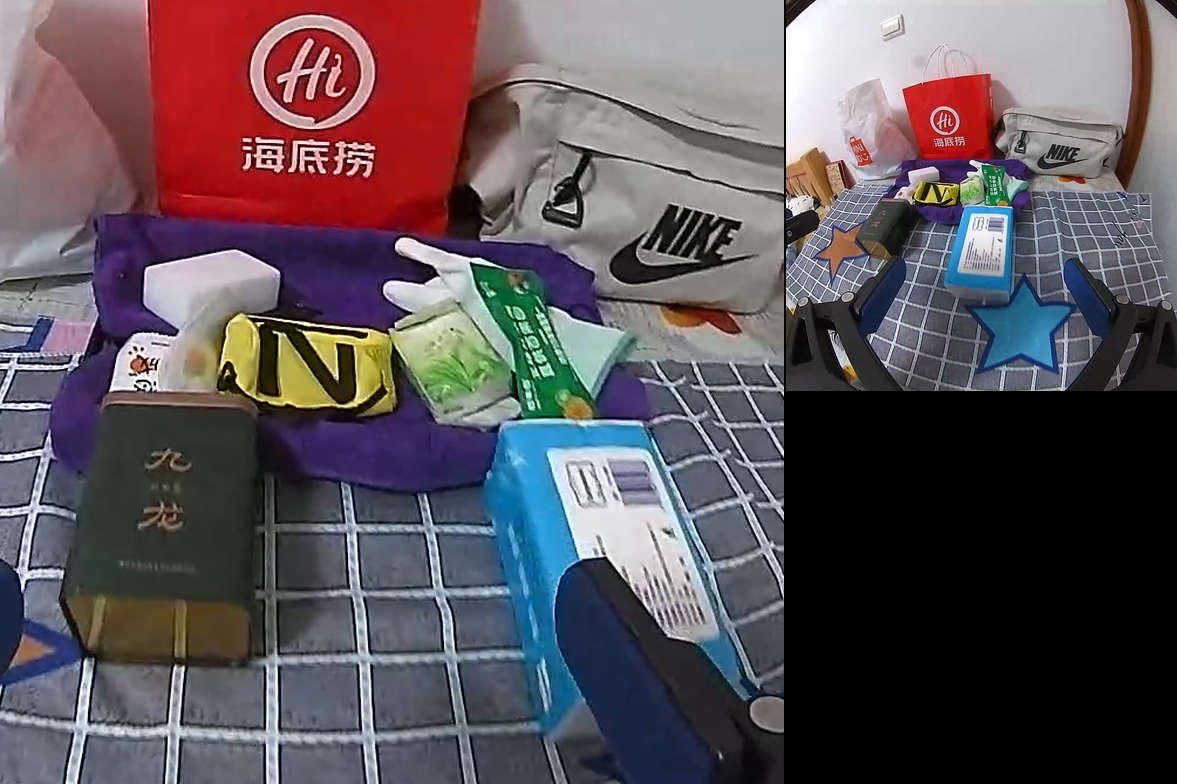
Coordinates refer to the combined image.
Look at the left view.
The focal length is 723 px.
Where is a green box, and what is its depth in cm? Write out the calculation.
Pixel: (167, 533)
Edges: (76, 527), (259, 529)
Apparent size = √((259 - 76)² + (529 - 527)²) = 183 px
Real size ≈ 7.9 cm
Depth = focal length × real size / apparent size = 723 × 7.9 / 183 = 31.2 cm
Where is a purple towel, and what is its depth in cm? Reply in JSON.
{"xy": [370, 456], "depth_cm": 38.1}
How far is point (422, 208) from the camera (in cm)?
53.8
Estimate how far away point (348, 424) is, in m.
0.388
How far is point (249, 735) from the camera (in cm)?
28.7
